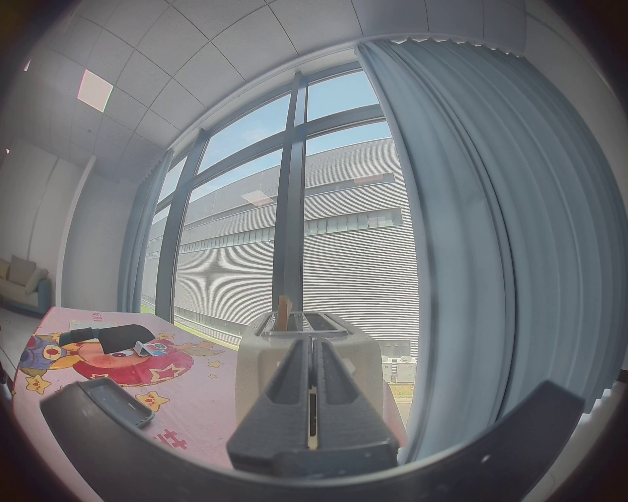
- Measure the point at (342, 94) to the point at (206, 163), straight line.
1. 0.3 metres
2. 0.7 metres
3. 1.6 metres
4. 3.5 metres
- 3. 1.6 metres
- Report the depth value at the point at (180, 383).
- 0.2 metres
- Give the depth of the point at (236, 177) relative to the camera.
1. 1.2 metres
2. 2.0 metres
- 1. 1.2 metres
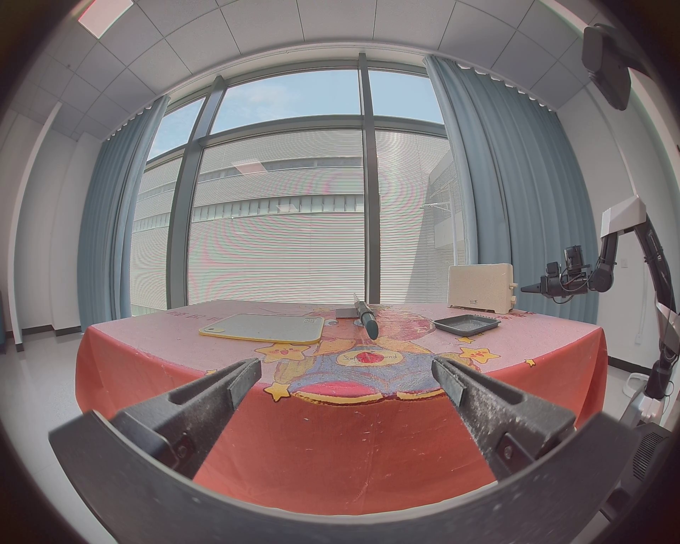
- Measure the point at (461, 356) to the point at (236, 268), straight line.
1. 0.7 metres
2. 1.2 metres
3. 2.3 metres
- 2. 1.2 metres
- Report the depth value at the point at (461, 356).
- 0.2 metres
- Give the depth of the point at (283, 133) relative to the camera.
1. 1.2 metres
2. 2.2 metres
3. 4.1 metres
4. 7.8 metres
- 1. 1.2 metres
